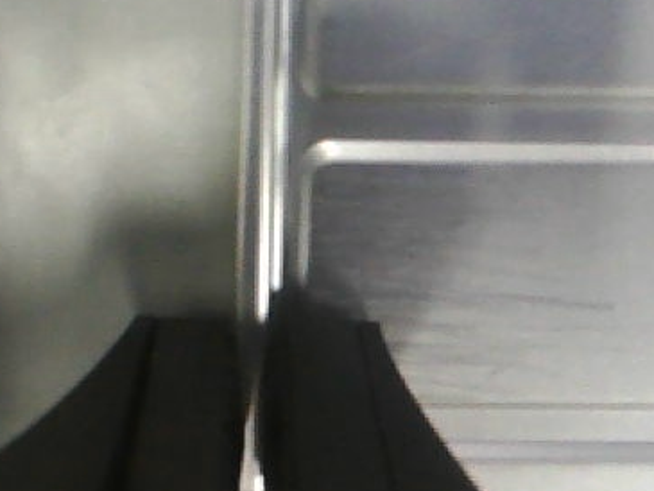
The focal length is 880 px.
The depth of the spot at pixel (448, 402) is 13.3 centimeters.
The depth of the spot at pixel (79, 486) is 7.3 centimeters.
The depth of the spot at pixel (160, 6) is 11.3 centimeters.
